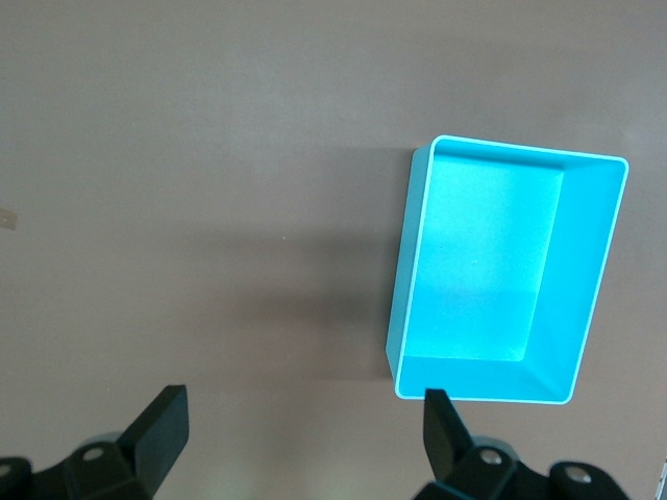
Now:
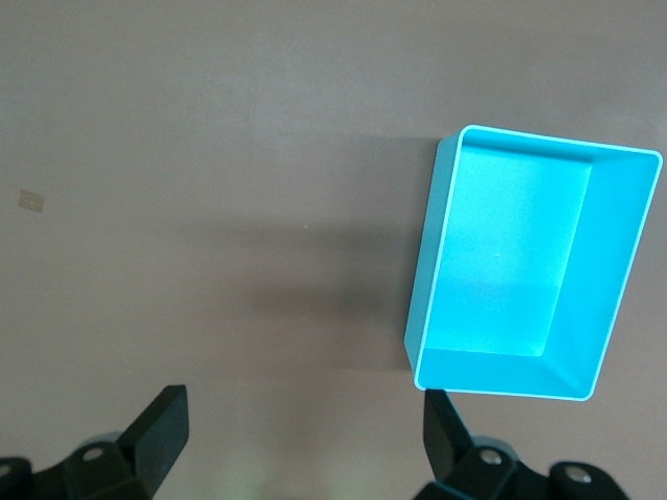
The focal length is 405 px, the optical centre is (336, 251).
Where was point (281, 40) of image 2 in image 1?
[255, 54]
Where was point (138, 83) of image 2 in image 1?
[112, 98]
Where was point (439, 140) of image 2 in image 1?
[414, 149]
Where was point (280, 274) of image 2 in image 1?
[260, 286]
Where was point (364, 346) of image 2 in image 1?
[346, 356]
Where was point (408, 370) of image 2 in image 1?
[389, 379]
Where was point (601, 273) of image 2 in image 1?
[576, 277]
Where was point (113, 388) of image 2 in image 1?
[91, 405]
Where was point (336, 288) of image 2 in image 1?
[316, 298]
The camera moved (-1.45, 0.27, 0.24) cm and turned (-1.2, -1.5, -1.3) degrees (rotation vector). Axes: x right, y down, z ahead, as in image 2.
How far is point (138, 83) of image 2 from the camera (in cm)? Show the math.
In image 1: (112, 98)
Lens distortion: small
Corrected for the turn = (112, 98) rotated by (1.2, 1.5, 1.3) degrees = (127, 86)
Parallax in x = 127 − 138 = -11 px
Pixels from centre = 127 − 336 = -209 px
Depth = (focal length × move right − pixels from centre × move ahead) / parallax = (405 × (-1.45) − (-209) × 0.24) / (-11) = (-587.25 − (-50.16)) / (-11) = -537.09 / (-11) = 48.8 cm
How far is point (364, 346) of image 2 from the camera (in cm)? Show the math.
In image 1: (346, 356)
Lens distortion: small
Corrected for the turn = (346, 356) rotated by (1.2, 1.5, 1.3) degrees = (354, 347)
Parallax in x = 354 − 364 = -10 px
Pixels from centre = 354 − 336 = 18 px
Depth = (focal length × move right − pixels from centre × move ahead) / parallax = (405 × (-1.45) − 18 × 0.24) / (-10) = (-587.25 − 4.32) / (-10) = -591.57 / (-10) = 59.2 cm
